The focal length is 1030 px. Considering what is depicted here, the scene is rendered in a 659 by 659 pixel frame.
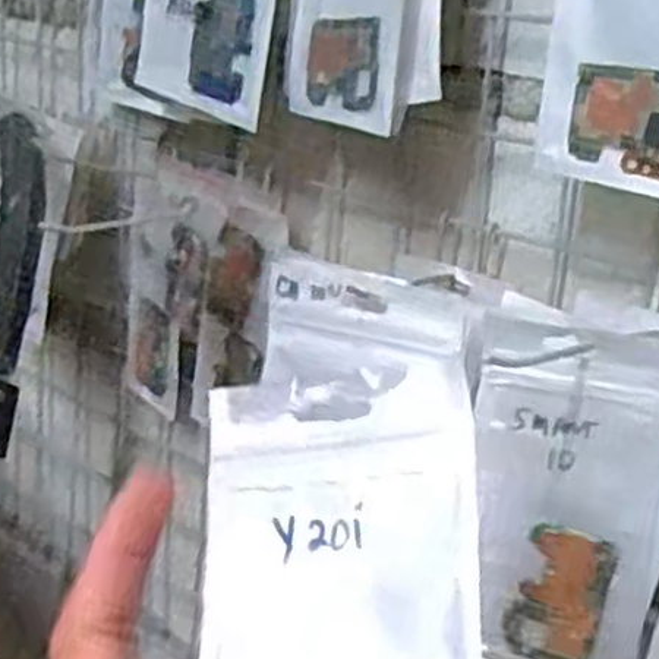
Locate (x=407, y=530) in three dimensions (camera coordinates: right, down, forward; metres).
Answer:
(0.021, 0.055, 0.278)

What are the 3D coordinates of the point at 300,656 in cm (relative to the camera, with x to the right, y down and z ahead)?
(-0.7, 8.8, 28.0)

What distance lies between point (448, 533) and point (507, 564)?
0.666 ft

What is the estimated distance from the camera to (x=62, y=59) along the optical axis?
2.665ft

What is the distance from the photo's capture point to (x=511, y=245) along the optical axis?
54.4 cm

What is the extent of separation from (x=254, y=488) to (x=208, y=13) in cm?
36.3

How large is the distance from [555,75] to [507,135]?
3.60 inches

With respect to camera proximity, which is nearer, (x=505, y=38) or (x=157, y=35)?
(x=505, y=38)

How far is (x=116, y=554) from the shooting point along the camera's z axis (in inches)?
11.43

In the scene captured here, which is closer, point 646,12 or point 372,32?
point 646,12

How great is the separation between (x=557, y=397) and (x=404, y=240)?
7.45 inches

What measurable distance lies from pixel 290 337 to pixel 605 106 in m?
0.189

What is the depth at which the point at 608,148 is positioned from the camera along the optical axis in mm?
433

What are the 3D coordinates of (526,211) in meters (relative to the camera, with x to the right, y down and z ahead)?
(0.104, -0.062, 0.537)

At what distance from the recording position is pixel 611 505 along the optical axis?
0.440 metres

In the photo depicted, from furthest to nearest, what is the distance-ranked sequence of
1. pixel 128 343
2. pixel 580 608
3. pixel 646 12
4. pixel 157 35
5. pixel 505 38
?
pixel 128 343 → pixel 157 35 → pixel 505 38 → pixel 580 608 → pixel 646 12

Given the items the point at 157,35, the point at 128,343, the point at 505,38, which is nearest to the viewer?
the point at 505,38

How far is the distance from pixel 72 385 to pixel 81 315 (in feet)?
0.213

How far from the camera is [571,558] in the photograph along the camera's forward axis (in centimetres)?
45.2

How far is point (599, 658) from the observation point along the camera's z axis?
453mm

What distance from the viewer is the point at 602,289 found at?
509mm

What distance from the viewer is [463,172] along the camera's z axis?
1.842ft
